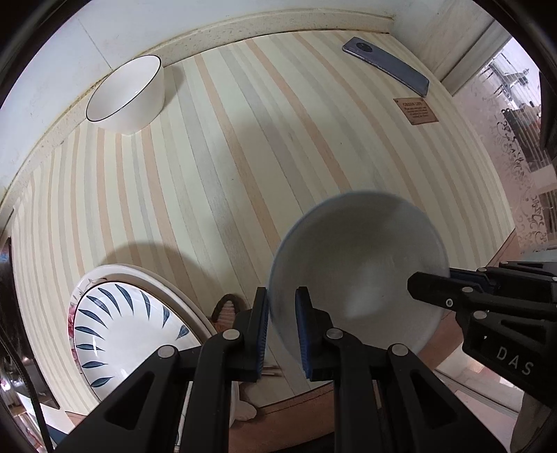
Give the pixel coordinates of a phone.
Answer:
(386,66)

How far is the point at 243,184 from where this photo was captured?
0.674 feet

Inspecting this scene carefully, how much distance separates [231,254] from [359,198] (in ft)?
0.42

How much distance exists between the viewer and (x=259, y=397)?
0.18 m

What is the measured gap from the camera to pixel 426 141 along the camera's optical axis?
0.743 feet

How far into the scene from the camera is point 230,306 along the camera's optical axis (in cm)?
19.0

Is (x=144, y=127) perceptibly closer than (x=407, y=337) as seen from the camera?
No

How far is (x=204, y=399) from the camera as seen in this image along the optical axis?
0.04 meters

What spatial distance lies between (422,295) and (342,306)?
2.47 inches

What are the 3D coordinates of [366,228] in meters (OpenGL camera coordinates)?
(0.058, 0.006, -0.135)

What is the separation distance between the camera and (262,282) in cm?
19.5

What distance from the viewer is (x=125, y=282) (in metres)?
0.14

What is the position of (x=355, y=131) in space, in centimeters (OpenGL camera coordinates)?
(8.9, 12.5, -22.0)

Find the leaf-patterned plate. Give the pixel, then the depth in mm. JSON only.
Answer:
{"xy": [122, 334], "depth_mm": 161}

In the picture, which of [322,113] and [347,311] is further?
[322,113]

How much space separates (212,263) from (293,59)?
301 mm

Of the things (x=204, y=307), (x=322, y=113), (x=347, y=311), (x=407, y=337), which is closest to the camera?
(x=407, y=337)

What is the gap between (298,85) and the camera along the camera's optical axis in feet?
0.74

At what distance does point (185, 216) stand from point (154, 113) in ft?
0.49

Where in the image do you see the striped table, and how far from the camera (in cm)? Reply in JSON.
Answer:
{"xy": [243, 146], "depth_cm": 21.1}

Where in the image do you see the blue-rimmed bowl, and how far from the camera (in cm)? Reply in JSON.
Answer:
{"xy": [354, 268], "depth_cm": 14.9}

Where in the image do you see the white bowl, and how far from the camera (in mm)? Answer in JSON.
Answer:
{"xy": [127, 95], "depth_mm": 214}
